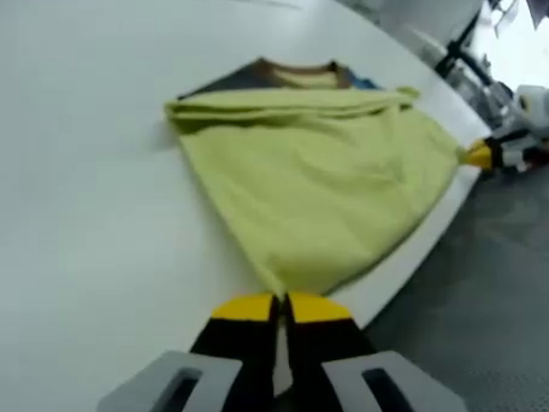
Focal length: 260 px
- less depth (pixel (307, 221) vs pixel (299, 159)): pixel (307, 221)
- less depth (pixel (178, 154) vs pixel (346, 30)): pixel (178, 154)
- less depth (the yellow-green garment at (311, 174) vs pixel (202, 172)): pixel (202, 172)
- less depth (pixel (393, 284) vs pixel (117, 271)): pixel (117, 271)
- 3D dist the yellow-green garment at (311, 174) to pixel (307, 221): 4.4 centimetres
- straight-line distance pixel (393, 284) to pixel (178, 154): 17.8 centimetres
